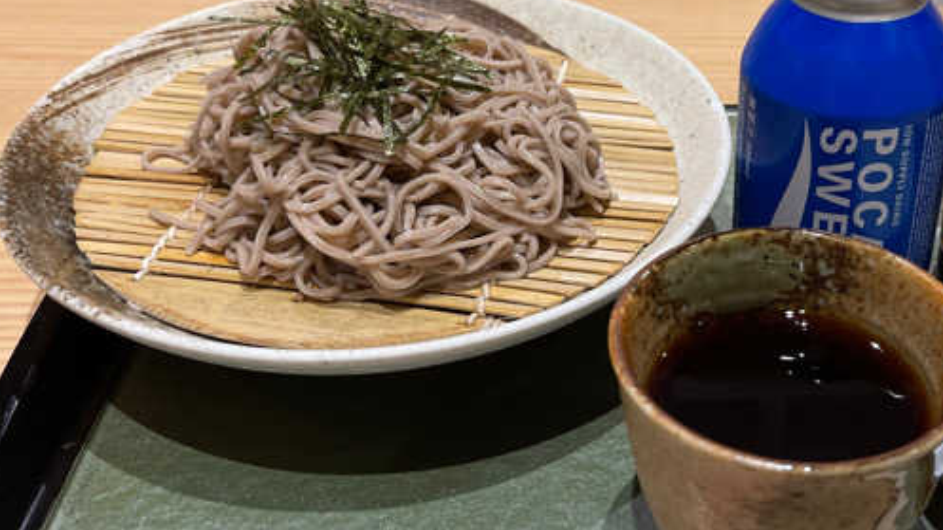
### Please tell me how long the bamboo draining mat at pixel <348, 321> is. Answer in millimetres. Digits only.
182

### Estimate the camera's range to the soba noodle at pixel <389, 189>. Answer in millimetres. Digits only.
502

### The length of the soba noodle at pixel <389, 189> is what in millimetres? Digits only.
143

